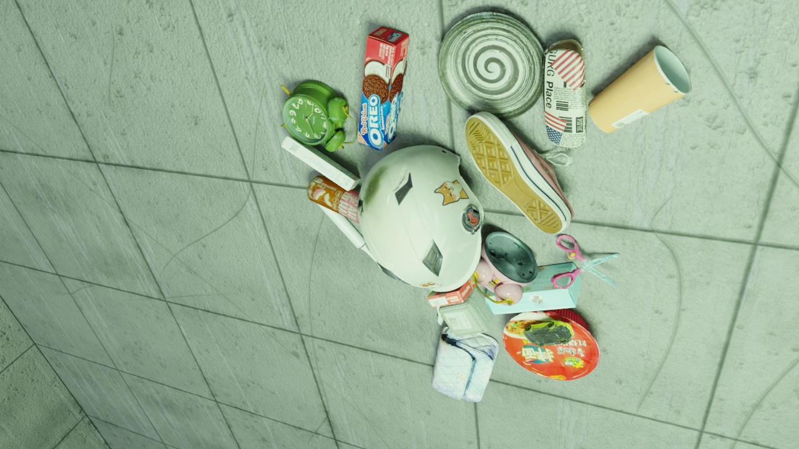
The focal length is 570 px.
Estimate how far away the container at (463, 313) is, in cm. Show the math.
Opposite edges: (443, 321), (484, 300)
Actual span ≈ 9.7 cm
Span in the image = √((484 − 443)² + (321 − 300)²) = 46 px
Depth = focal length × actual span / span in the image = 570 × 9.7 / 46 = 120.2 cm
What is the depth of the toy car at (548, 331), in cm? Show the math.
Opposite edges: (524, 335), (572, 330)
Actual span ≈ 9.3 cm
Span in the image = √((572 − 524)² + (335 − 330)²) = 48 px
Depth = focal length × actual span / span in the image = 570 × 9.3 / 48 = 110.4 cm
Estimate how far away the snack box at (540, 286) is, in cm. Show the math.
Opposite edges: (485, 299), (579, 290)
Actual span ≈ 18.4 cm
Span in the image = √((579 − 485)² + (299 − 290)²) = 94 px
Depth = focal length × actual span / span in the image = 570 × 18.4 / 94 = 111.6 cm
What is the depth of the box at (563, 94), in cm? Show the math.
Opposite edges: (566, 39), (565, 148)
Actual span ≈ 16.1 cm
Span in the image = √((566 − 565)² + (148 − 39)²) = 109 px
Depth = focal length × actual span / span in the image = 570 × 16.1 / 109 = 84.2 cm
